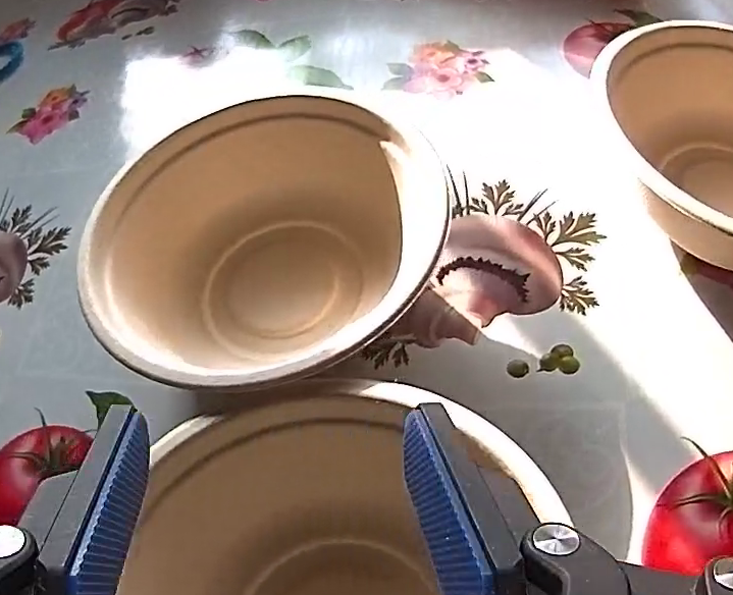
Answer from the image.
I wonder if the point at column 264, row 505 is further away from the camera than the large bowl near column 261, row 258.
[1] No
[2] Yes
1
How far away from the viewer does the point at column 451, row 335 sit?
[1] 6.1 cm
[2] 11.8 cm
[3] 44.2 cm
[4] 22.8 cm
4
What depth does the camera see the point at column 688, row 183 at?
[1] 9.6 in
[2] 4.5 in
1
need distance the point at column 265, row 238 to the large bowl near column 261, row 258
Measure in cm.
1.0 cm.
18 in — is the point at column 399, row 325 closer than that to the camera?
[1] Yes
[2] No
1
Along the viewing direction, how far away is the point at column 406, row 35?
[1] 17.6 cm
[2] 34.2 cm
2
